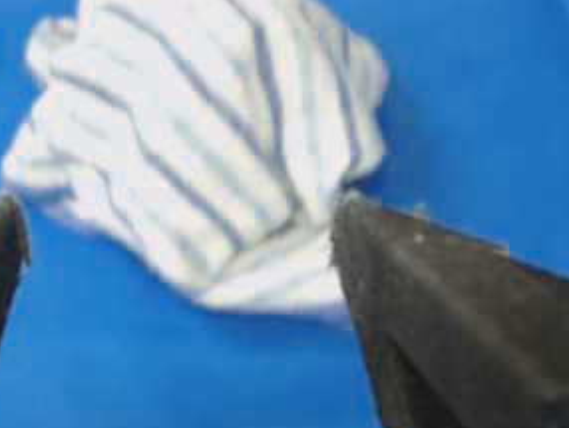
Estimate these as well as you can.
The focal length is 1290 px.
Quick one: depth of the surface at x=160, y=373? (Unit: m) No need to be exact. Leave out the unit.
0.40
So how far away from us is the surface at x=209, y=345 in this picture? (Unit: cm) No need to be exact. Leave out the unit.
41
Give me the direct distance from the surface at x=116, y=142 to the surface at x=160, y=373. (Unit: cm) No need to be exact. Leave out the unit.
8
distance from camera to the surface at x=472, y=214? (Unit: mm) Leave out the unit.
455
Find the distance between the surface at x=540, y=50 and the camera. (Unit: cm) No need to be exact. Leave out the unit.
52
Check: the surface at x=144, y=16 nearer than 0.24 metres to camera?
No.
